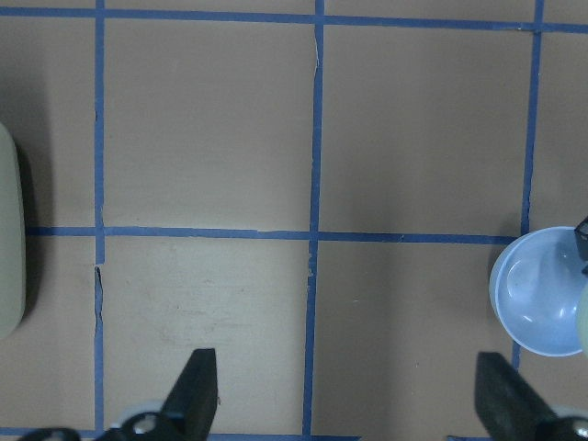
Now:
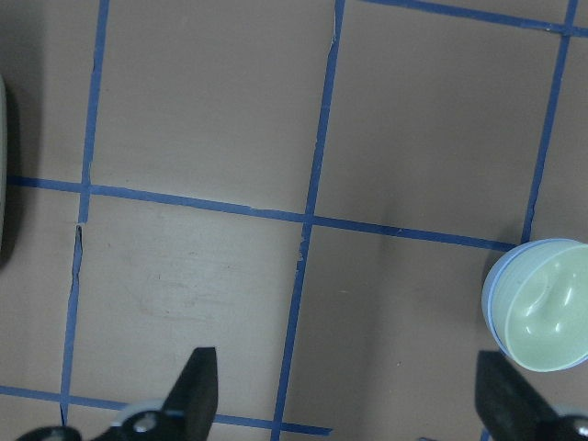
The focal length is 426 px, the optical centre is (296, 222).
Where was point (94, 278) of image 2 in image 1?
[116, 316]
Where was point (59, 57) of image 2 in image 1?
[62, 111]
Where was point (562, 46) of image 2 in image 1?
[535, 43]
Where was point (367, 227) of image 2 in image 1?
[370, 237]
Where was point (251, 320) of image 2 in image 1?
[270, 338]
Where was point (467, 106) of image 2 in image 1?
[451, 110]
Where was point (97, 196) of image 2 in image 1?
[112, 237]
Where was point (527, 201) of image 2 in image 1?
[522, 194]
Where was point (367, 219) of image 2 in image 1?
[369, 229]
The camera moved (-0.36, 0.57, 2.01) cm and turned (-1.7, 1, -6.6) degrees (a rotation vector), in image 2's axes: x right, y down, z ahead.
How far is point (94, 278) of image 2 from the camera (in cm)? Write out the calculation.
Same point in image 1: (116, 316)
Lens distortion: small
Without the rotation = (116, 316) rotated by (1.7, -1, 6.6) degrees = (99, 282)
Shift in x = 99 - 94 = 5 px, too small to triangulate
Depth by eye ~ 47.2 cm
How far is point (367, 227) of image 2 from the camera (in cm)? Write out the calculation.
Same point in image 1: (370, 237)
Lens distortion: small
Without the rotation = (370, 237) rotated by (1.7, -1, 6.6) degrees = (361, 232)
Shift in x = 361 - 367 = -6 px, too small to triangulate
Depth by eye ~ 47.1 cm
